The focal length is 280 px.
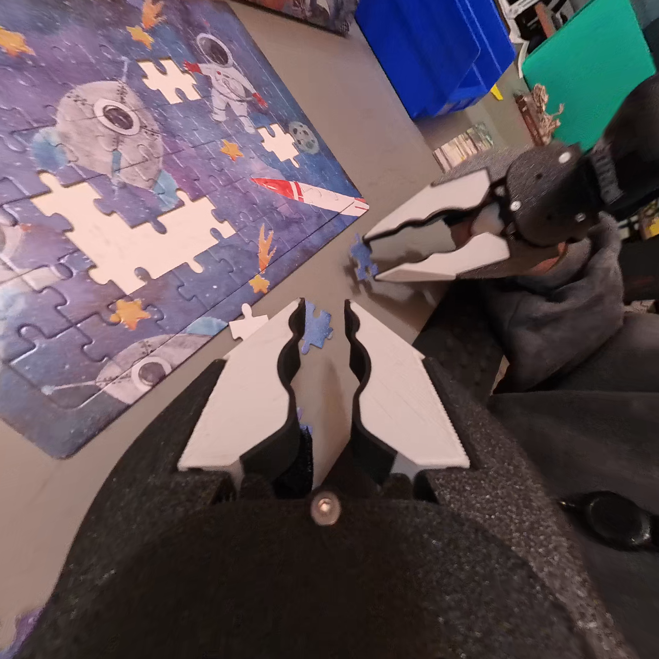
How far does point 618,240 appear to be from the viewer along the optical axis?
26.3 cm

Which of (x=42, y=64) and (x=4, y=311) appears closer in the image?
(x=4, y=311)

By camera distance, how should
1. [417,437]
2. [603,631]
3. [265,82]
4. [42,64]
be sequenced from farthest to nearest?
[265,82] > [42,64] > [417,437] > [603,631]

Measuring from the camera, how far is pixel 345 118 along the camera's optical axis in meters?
0.31

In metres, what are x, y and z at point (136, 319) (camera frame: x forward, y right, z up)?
(0.151, -0.106, 0.006)

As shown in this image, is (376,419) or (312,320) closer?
(376,419)

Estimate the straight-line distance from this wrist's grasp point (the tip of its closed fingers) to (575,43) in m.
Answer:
1.40

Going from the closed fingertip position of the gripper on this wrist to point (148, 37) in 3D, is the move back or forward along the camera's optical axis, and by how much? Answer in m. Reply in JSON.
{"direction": "forward", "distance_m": 0.041}

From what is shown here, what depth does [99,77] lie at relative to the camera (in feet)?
0.55

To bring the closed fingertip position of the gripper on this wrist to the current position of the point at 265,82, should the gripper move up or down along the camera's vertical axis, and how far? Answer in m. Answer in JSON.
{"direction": "up", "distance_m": 0.207}

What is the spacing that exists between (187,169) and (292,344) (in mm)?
165

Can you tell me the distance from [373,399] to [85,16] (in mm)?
287

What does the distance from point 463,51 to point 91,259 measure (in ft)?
1.44

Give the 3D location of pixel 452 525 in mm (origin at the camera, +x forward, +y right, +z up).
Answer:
(49, 22, -35)

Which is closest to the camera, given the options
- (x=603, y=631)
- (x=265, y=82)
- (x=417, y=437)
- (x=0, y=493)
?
(x=603, y=631)

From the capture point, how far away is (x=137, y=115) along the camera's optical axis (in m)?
0.18

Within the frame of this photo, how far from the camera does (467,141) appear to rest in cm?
50.4

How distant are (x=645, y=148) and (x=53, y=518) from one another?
310 mm

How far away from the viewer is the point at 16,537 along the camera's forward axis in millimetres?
111

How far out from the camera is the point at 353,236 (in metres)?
0.27

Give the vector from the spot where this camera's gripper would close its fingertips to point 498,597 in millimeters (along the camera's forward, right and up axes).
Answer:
(-111, 25, -55)

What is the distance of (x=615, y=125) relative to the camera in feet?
0.48

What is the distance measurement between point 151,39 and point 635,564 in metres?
0.45

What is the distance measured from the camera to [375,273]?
0.24 meters

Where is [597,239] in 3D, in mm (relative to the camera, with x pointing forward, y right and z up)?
(270, 262, 88)

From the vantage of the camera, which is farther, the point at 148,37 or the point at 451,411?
the point at 148,37

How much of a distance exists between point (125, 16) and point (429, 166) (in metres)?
0.35
